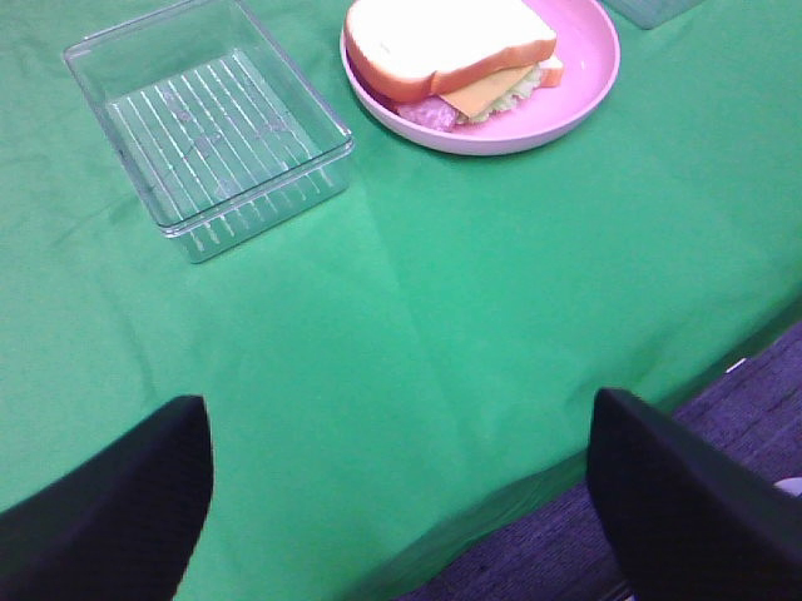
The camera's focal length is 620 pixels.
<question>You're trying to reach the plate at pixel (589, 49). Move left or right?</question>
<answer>right</answer>
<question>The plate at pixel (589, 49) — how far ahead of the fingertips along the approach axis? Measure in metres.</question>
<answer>0.416 metres</answer>
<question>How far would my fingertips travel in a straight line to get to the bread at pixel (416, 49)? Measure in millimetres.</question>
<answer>363 millimetres</answer>
